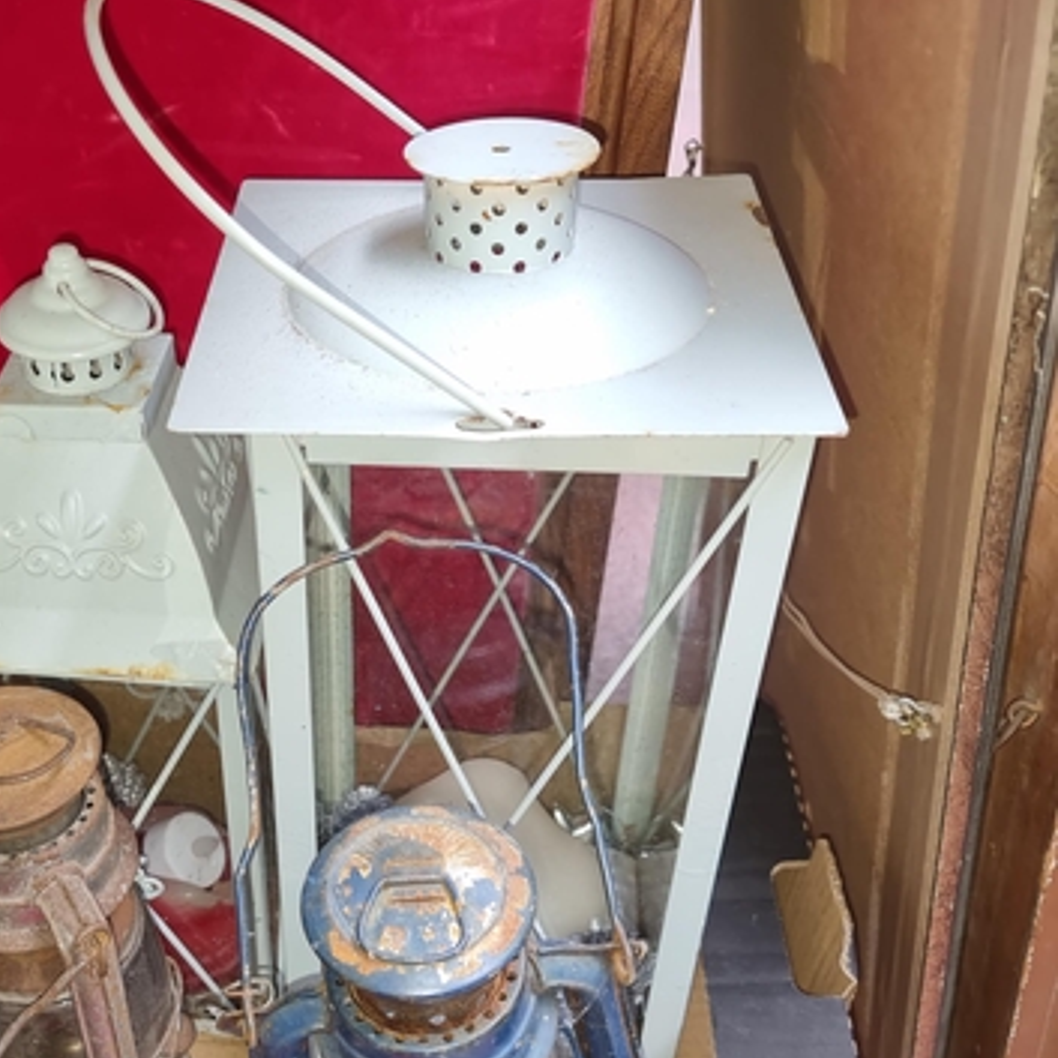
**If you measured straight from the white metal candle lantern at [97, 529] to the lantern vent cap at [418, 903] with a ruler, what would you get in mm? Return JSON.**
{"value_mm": 195}

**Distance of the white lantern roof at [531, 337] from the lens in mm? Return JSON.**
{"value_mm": 758}

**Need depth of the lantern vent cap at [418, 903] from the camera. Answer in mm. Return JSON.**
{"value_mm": 771}

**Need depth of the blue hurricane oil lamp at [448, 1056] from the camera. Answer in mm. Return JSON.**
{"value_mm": 804}

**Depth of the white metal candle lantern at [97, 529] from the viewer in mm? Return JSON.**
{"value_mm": 836}

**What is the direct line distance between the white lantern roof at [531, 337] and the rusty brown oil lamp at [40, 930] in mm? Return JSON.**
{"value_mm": 290}

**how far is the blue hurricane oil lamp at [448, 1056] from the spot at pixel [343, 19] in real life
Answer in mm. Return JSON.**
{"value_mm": 425}

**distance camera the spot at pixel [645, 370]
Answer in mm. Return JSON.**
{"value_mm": 753}

